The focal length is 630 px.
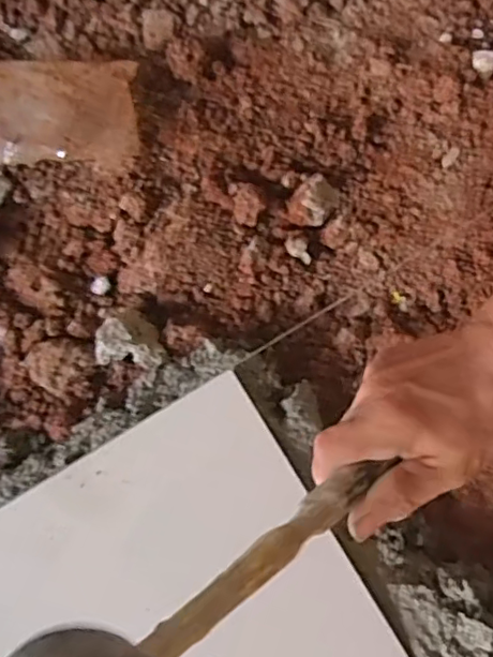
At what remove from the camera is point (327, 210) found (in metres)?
0.54

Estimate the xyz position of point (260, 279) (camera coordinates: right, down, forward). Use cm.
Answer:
(1.2, -4.1, 52.1)

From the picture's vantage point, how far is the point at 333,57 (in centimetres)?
58.2

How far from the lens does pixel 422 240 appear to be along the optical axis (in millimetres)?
519

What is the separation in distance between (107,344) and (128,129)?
0.20m

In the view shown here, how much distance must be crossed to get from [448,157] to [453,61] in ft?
0.32

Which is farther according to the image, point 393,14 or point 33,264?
point 393,14

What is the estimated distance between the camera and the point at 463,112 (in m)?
0.54

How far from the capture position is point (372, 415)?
0.31 meters

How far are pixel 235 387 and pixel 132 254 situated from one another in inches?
6.12

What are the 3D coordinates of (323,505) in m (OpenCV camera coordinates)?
(0.037, 0.084, 0.299)

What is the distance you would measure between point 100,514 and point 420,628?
0.738ft

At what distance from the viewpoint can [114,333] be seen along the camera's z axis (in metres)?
0.49

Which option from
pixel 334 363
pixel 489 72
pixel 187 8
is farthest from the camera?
pixel 187 8

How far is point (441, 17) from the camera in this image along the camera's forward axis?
0.58 metres

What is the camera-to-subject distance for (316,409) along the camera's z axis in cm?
46.3

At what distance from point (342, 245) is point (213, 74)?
0.21 meters

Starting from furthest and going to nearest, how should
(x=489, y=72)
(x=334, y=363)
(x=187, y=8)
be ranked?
(x=187, y=8) > (x=489, y=72) > (x=334, y=363)

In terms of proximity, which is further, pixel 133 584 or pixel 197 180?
pixel 197 180

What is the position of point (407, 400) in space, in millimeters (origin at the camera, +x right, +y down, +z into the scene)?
(79, 35, 303)

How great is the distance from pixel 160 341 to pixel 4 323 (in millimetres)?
135

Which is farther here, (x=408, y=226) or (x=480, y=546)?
(x=408, y=226)

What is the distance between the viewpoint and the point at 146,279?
1.734 ft
